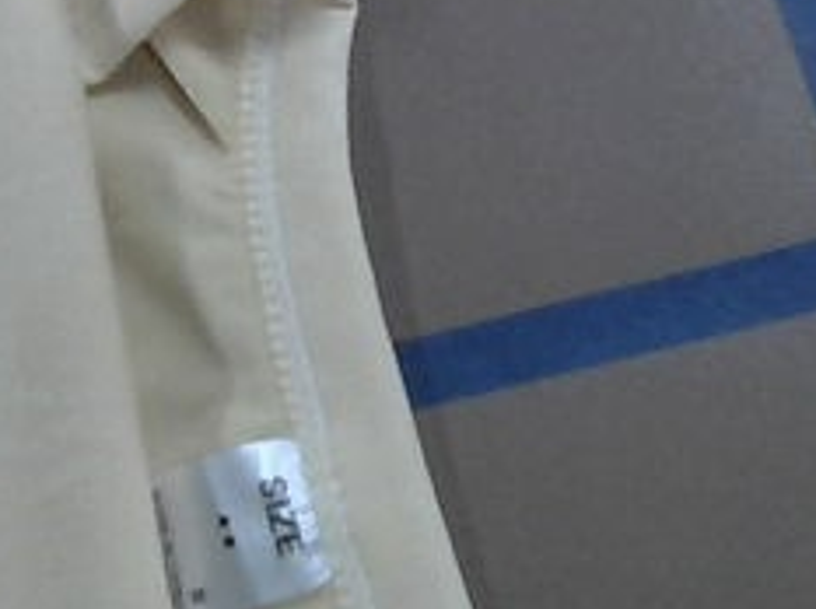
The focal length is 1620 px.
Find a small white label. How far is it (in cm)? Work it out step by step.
Position in the image: (239, 526)
Edge pixels: (167, 552), (313, 513)
Apparent span = √((313 - 167)² + (552 - 513)²) = 151 px
Actual span ≈ 1.9 cm
Depth = focal length · actual span / apparent span = 1620 · 1.9 / 151 = 20.4 cm
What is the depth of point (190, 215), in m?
0.224
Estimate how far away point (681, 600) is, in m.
0.201
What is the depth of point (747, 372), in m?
0.213
